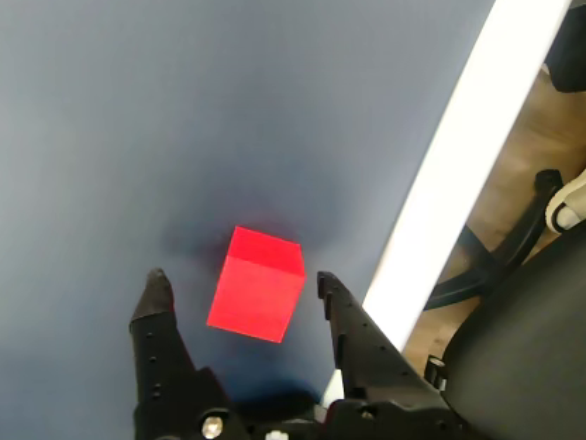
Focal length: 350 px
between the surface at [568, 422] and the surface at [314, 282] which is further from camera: the surface at [568, 422]
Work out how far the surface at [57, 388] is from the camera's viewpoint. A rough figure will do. 183 mm
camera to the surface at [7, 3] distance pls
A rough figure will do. 138 mm
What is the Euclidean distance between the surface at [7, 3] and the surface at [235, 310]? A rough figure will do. 159 mm
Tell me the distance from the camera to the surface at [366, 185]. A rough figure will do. 165 mm
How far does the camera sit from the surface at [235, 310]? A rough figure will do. 138 mm
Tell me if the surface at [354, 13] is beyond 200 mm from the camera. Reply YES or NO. NO
